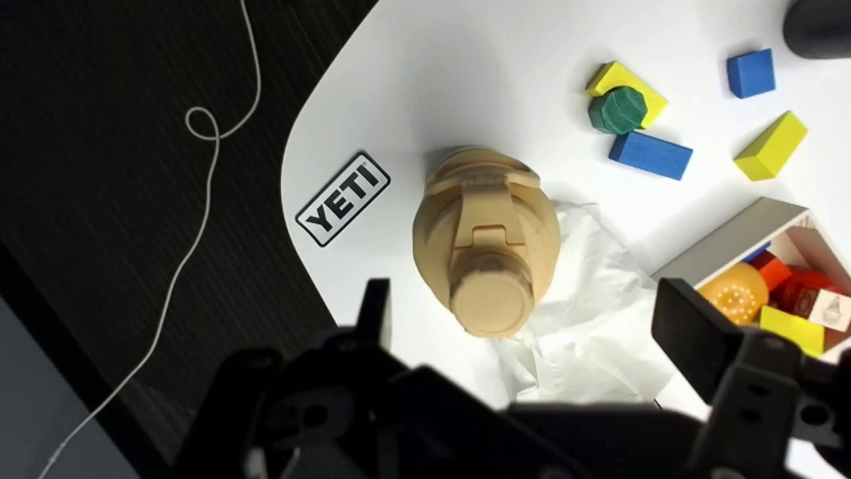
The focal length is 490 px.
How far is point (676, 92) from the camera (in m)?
0.45
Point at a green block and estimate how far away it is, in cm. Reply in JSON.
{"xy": [619, 110], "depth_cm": 41.6}
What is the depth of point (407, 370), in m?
0.10
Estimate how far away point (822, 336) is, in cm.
42.7
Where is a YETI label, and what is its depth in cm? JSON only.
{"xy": [344, 197], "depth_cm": 48.7}
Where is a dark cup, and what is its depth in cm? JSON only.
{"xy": [825, 30], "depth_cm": 38.6}
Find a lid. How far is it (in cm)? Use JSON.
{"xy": [493, 303], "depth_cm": 22.0}
